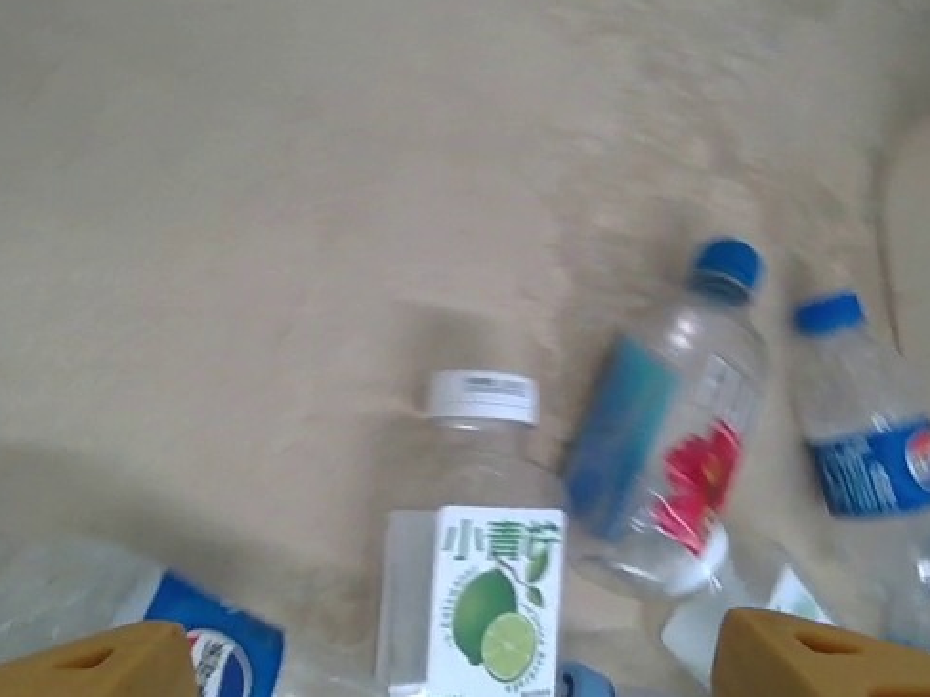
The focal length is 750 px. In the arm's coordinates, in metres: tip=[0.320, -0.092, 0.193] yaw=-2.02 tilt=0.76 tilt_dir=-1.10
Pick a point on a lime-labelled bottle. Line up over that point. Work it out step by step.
Lime-labelled bottle: at (474, 629)
Spot straight below the gripper: (179, 535)
Offset right in the image ≈ 0.089 m
Offset up in the image ≈ -0.031 m
Image right, in the arm's axes = (cos(yaw), sin(yaw)) = (cos(-2.02), sin(-2.02)) = (-0.434, -0.901)
Image up, in the arm's axes = (-sin(yaw), cos(yaw)) = (0.901, -0.434)
Move = offset right × image right + offset up × image up = 0.089 × (-0.434, -0.901) + (-0.031) × (0.901, -0.434) = (-0.067, -0.067) m
Goal = tip + move = (0.320, -0.092) + (-0.067, -0.067) = (0.253, -0.159) m
Length of the move = √((-0.067)² + (-0.067)²) = 0.095 m
Lined up already (within 0.02 m)? 0.095 ≥ 0.02, so no
